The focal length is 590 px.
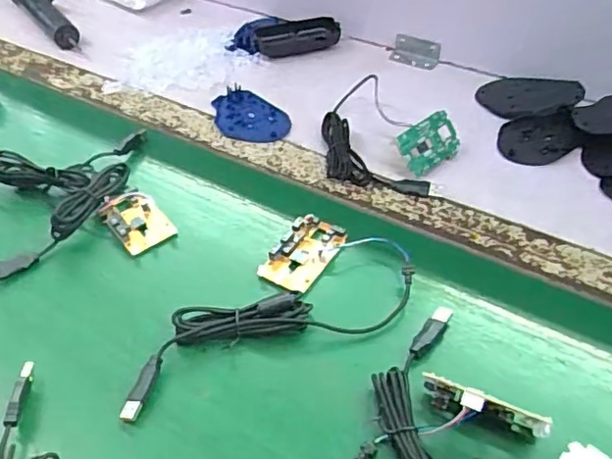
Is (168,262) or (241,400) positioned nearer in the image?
(241,400)

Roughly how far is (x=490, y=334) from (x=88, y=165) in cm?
40.6

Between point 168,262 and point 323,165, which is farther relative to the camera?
point 323,165

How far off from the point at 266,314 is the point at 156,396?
3.84 inches

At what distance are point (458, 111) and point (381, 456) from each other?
43.5 centimetres

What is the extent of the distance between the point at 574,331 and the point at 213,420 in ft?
0.901

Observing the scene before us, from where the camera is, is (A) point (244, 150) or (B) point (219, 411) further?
(A) point (244, 150)

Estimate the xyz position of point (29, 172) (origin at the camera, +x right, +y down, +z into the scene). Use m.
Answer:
(-0.267, -0.055, 0.566)

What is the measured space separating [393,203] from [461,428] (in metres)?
0.227

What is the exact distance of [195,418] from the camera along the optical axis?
15.65 inches

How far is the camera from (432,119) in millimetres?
588

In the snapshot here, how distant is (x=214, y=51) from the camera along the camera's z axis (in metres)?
0.761

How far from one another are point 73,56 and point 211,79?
0.221 metres

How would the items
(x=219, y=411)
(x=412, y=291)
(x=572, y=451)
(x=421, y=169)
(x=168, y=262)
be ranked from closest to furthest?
(x=572, y=451)
(x=219, y=411)
(x=412, y=291)
(x=168, y=262)
(x=421, y=169)

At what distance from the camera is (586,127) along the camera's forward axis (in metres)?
0.603

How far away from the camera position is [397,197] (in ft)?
1.819

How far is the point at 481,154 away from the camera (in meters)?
0.612

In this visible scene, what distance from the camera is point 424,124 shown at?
1.919ft

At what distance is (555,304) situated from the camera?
462mm

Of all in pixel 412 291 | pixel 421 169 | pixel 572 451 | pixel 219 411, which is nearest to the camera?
pixel 572 451

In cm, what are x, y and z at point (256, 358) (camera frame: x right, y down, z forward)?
(-3.7, 9.5, 43.2)

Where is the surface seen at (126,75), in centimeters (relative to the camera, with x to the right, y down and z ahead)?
(-22.7, -19.5, 73.8)

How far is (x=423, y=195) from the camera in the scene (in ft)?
1.812
